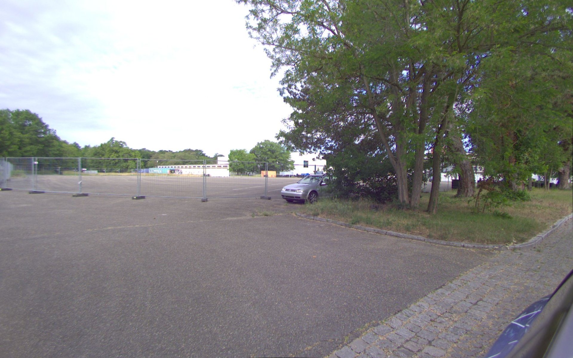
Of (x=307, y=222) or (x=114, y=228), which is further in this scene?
(x=307, y=222)

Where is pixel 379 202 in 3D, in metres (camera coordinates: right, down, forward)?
(3.94, 1.07, 12.11)

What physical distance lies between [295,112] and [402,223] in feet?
18.0

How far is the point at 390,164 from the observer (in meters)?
12.5

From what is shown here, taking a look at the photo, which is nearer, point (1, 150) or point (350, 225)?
point (350, 225)

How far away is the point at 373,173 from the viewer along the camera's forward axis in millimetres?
11166

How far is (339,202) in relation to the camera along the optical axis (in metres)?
10.8

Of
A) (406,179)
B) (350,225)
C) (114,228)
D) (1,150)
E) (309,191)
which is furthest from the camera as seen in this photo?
(1,150)

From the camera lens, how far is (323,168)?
1203 cm

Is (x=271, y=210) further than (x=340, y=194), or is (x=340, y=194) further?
(x=340, y=194)

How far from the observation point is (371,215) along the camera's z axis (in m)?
9.15

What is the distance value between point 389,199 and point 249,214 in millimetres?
5518

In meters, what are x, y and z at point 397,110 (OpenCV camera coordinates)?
(4.08, -2.22, 10.49)

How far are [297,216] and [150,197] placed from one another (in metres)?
8.99

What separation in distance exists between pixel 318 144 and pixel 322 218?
958cm

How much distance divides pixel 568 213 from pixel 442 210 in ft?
18.9

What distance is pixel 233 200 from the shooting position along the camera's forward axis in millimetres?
15187

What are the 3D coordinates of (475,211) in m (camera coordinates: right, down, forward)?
(7.11, 1.29, 10.95)

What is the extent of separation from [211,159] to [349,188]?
6.91 m

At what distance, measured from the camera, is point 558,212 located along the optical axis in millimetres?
11907

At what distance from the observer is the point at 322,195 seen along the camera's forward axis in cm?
1262

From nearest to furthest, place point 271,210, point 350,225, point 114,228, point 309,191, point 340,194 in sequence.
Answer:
point 114,228, point 350,225, point 271,210, point 340,194, point 309,191

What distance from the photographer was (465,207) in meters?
12.9
